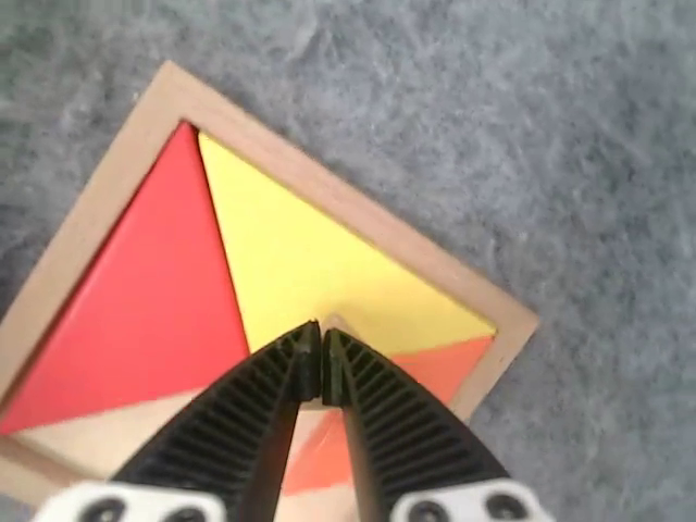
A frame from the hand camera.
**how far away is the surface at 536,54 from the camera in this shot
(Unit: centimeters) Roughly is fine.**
14 centimeters

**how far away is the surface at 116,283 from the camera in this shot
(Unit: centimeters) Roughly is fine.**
13 centimeters

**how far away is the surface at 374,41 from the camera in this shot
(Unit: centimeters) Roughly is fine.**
13 centimeters

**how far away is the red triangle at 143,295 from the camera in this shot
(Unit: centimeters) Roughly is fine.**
13 centimeters

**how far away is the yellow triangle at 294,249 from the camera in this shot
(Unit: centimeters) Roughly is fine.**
13 centimeters

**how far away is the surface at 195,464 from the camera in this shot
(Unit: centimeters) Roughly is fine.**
8 centimeters

